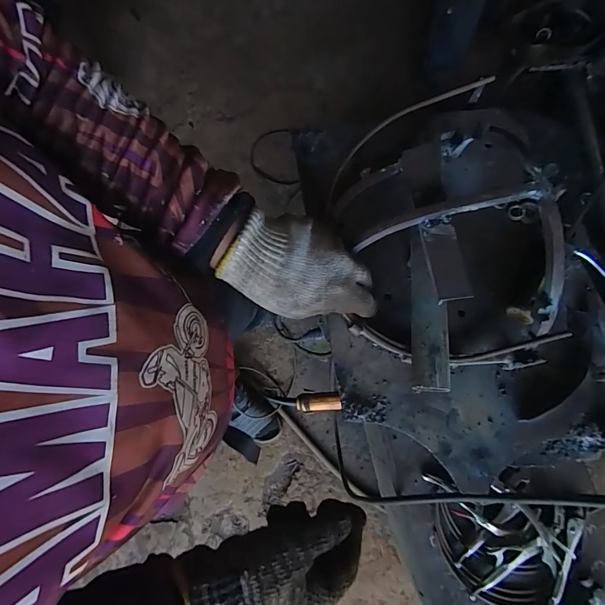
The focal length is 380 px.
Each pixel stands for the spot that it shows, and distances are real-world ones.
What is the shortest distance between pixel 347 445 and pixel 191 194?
1.028 meters

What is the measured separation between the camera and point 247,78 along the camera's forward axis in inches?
58.07

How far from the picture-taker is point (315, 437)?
1.155 metres

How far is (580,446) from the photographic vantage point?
388mm

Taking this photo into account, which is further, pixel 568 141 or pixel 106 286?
pixel 568 141

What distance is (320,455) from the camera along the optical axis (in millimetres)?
1143

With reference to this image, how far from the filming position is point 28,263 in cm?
19.2

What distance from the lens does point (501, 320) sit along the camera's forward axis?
39.9 centimetres

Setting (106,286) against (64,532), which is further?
(106,286)

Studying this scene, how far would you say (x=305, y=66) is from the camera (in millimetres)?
1455

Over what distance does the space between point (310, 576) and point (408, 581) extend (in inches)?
37.37

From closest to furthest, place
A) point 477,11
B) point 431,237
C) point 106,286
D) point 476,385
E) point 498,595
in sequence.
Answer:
1. point 106,286
2. point 431,237
3. point 476,385
4. point 498,595
5. point 477,11

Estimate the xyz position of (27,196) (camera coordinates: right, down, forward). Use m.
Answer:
(-0.140, -0.054, 0.194)

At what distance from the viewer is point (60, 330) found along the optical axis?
7.97 inches

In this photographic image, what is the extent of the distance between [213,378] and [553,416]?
332 millimetres

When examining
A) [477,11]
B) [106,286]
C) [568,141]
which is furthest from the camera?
[477,11]

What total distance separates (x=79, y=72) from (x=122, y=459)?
0.826ft

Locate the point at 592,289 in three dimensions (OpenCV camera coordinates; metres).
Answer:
(0.312, -0.014, 0.410)

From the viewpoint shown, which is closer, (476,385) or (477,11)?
(476,385)

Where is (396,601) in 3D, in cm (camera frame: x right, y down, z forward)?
(25.9, 82.0, 104.5)

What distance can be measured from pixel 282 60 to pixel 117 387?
1585 mm

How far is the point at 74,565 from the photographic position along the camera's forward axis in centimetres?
20.0

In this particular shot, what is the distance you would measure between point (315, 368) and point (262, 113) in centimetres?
94.1
